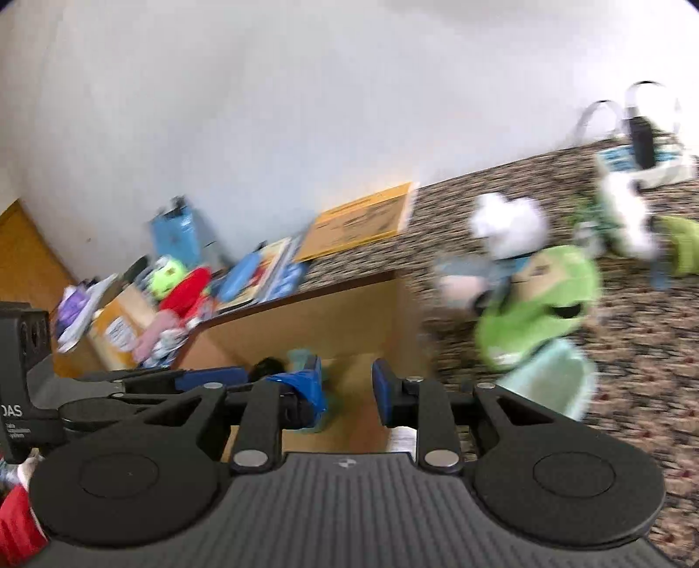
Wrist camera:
closer to viewer pixel <510, 289> vs pixel <576, 163>: pixel <510, 289>
pixel <418, 115> distance from lens (cm): 56.2
pixel <435, 67> or pixel <204, 129> in front: pixel <435, 67>
distance between pixel <457, 170> and pixel <435, 67> (cm): 21.8
